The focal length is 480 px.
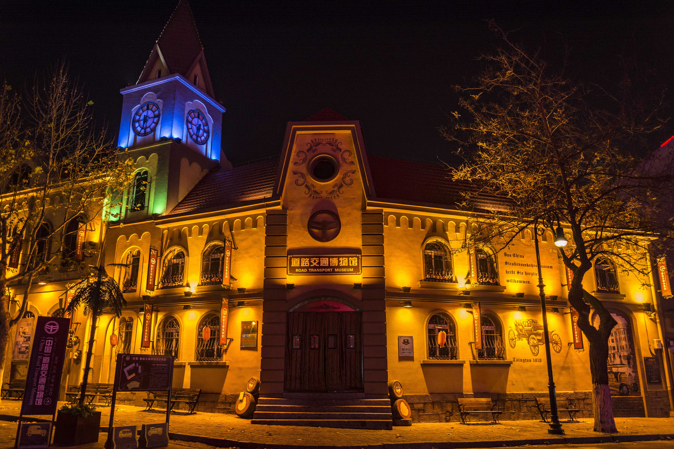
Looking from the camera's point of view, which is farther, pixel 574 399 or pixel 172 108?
pixel 172 108

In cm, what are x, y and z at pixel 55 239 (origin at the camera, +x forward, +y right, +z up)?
(2116, -1230, -67)

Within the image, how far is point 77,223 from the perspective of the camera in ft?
77.5

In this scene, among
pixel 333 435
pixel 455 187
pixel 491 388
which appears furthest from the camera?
pixel 455 187

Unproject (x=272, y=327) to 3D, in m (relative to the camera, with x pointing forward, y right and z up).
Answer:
(17.59, -2.35, -3.76)

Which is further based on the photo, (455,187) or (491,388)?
(455,187)

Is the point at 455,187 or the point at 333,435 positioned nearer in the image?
the point at 333,435

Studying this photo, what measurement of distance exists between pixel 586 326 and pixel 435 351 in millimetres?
5433

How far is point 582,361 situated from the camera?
1955 cm

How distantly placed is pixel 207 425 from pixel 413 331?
7.89 meters

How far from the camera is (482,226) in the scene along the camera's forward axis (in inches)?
790

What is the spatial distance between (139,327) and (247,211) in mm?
6986

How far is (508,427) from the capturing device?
16.0 meters

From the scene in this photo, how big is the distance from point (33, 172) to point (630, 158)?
1999 centimetres

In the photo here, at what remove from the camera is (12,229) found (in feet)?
61.1

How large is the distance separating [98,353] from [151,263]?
4748 millimetres

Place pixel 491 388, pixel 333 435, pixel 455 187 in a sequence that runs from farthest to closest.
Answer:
pixel 455 187 > pixel 491 388 > pixel 333 435

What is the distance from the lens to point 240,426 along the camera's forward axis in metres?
15.1

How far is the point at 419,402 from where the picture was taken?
17328 millimetres

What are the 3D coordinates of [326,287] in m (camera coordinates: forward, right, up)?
(17.95, -0.40, -2.35)

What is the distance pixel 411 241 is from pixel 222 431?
9.69m

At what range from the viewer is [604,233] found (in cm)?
2095

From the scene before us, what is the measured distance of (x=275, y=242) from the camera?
18.6 metres
